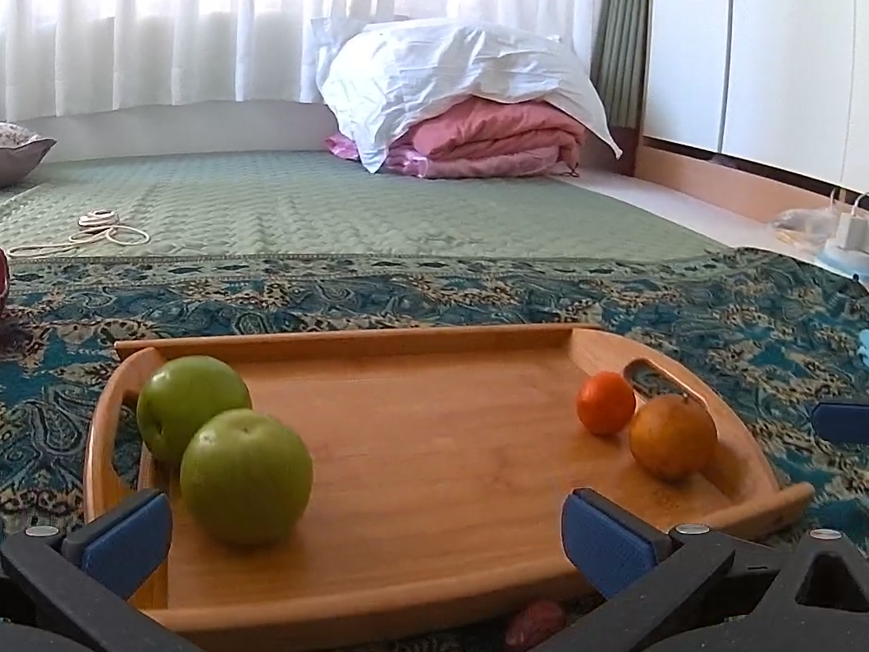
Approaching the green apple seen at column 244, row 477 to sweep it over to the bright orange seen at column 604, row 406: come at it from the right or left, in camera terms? left
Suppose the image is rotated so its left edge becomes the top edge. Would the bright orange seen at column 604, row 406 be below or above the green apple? below
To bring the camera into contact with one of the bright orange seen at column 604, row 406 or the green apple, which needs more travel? the bright orange
